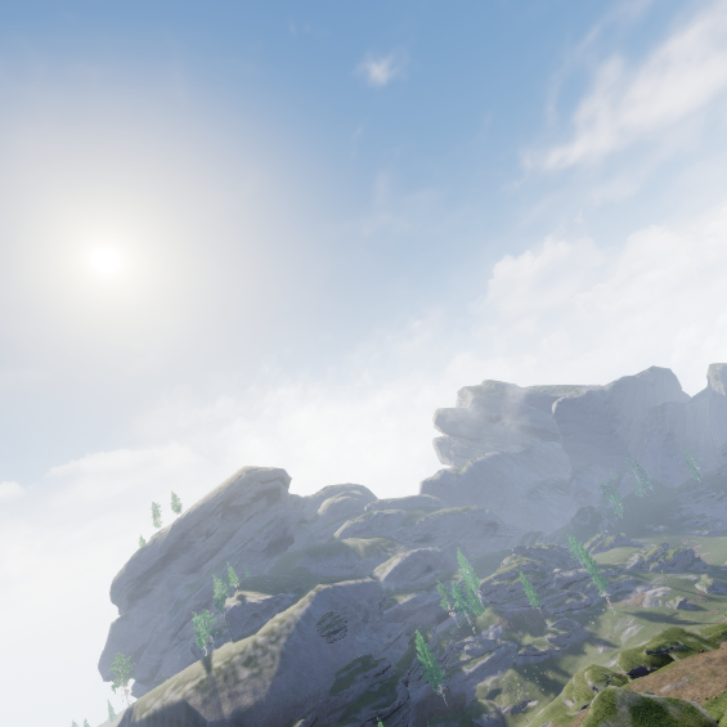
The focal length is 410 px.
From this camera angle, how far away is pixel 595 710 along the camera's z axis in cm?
3023

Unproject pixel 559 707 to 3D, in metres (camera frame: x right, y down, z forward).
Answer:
(30.12, 52.55, 60.89)

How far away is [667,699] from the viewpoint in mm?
29244

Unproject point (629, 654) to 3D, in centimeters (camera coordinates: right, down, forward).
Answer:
(3171, 3448, 4701)

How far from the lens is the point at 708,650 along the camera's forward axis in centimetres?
4416

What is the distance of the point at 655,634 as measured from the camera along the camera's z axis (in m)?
48.4

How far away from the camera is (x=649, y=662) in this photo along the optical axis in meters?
44.9

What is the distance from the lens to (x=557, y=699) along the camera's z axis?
206ft

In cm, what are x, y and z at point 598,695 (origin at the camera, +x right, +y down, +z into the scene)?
(1854, 2600, 3108)

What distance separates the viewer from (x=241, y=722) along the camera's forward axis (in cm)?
7817

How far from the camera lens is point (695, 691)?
38.3 metres

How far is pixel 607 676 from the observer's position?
46147mm
